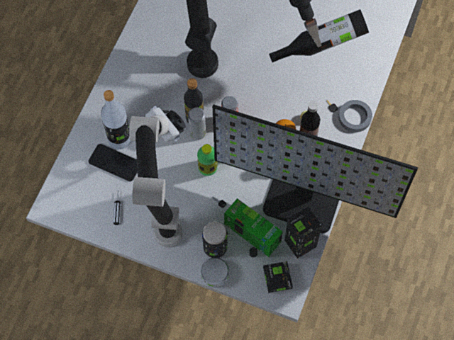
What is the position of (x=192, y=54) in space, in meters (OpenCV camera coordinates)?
(-0.115, -0.385, 3.149)

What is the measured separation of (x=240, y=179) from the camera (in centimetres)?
300.0

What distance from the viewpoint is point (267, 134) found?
262.5cm

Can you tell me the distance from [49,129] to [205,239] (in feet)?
4.43

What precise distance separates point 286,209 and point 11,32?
174.8cm

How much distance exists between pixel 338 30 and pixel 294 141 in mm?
402

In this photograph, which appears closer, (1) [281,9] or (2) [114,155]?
(2) [114,155]

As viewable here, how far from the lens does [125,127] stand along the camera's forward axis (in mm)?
2944

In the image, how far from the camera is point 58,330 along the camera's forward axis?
3543mm

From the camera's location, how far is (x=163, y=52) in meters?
3.19

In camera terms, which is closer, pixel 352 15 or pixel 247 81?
pixel 352 15

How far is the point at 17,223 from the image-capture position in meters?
3.72

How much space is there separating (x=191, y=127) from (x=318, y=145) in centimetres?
55.5

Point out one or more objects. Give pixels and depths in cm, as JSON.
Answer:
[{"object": "bottle", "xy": [311, 120], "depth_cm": 289.6}]

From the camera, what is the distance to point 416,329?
139.26 inches

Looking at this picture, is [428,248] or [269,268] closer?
[269,268]

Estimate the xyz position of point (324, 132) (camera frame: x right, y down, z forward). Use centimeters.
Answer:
(31.7, -12.1, 306.6)

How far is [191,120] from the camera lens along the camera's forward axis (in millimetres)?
2939
